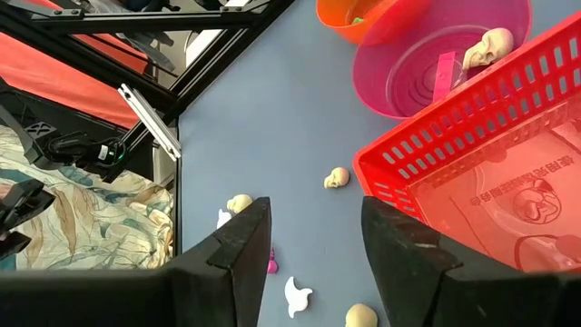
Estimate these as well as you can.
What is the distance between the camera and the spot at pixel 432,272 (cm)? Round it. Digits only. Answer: 6
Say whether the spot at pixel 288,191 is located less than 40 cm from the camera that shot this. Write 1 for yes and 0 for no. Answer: 1
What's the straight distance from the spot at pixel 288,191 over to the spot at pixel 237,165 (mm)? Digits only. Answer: 104
